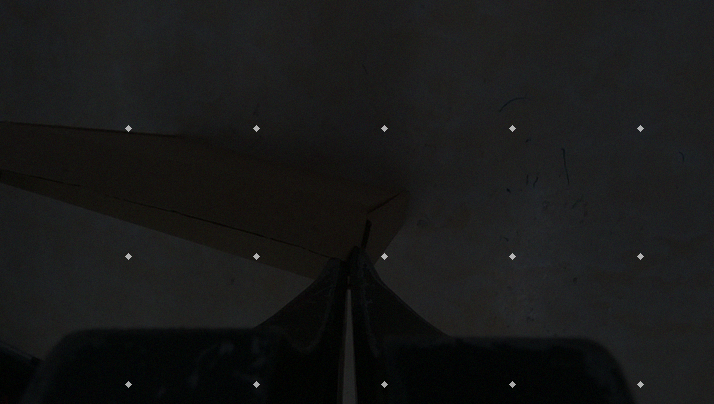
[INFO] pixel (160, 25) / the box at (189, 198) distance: 22 cm
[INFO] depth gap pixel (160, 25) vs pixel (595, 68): 7 cm
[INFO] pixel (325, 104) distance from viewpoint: 28 cm
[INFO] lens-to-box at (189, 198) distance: 16 cm
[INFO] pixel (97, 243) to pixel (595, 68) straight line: 43 cm
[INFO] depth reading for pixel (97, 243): 36 cm
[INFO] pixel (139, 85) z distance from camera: 32 cm
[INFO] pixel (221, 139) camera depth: 31 cm
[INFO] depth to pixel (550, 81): 24 cm
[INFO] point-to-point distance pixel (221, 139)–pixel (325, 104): 9 cm
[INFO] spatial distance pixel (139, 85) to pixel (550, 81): 32 cm
